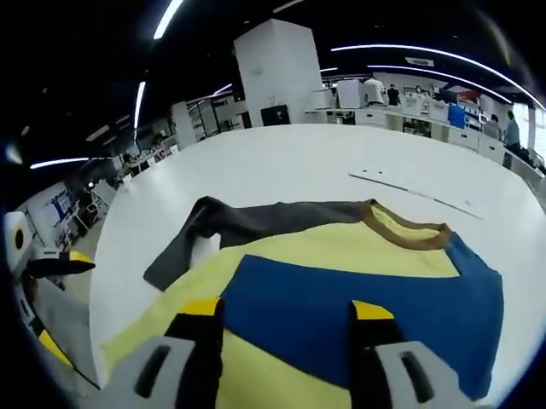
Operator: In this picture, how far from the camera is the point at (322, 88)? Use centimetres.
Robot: 253.5 cm.
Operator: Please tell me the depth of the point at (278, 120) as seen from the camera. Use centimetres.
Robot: 235.4 cm.
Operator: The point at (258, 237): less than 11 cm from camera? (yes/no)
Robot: No.
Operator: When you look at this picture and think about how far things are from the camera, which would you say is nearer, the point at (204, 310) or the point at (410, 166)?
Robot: The point at (204, 310).
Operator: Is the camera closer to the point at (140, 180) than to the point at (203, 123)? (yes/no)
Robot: Yes.
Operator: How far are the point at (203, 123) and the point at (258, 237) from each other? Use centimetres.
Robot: 611.8 cm.
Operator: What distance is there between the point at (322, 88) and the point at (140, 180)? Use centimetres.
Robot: 312.5 cm.
